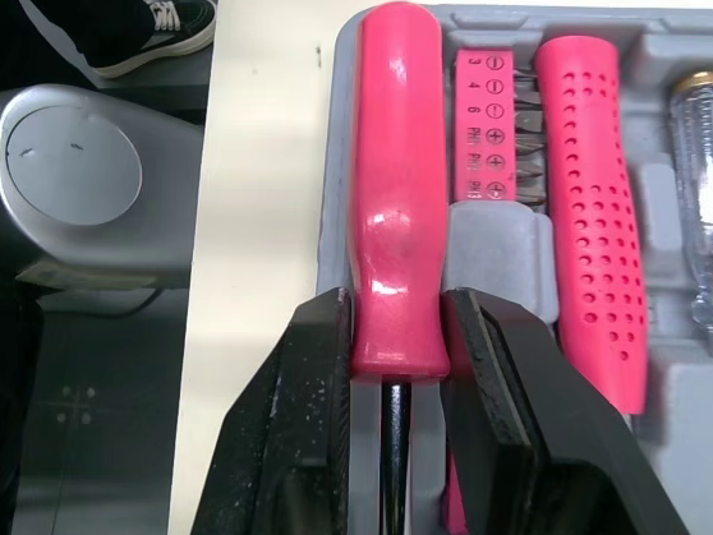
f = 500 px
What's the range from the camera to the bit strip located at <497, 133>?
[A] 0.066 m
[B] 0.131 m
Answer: [B] 0.131 m
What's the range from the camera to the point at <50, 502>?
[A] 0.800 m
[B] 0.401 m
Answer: [A] 0.800 m
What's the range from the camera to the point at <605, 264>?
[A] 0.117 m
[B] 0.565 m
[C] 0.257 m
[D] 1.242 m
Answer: [A] 0.117 m
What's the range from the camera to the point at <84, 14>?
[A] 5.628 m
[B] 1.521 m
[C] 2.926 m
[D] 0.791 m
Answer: [D] 0.791 m
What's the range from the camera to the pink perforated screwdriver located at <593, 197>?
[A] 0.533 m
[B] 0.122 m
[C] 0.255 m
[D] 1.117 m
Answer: [B] 0.122 m
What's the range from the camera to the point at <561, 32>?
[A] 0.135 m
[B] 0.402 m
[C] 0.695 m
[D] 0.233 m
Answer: [A] 0.135 m
